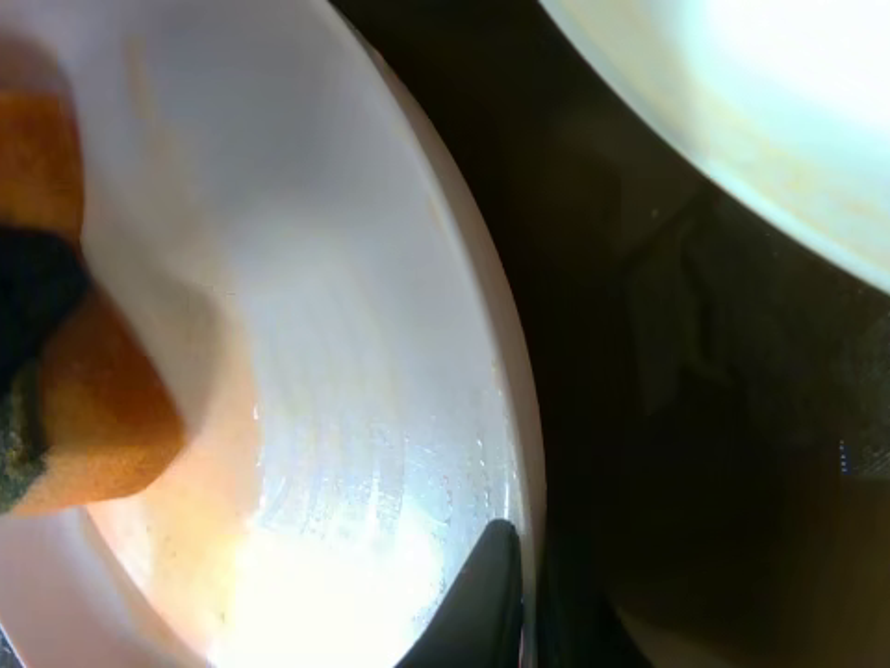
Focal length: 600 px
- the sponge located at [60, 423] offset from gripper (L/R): 9.7 centimeters left
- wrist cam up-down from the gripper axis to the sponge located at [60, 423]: 0.2 centimeters up
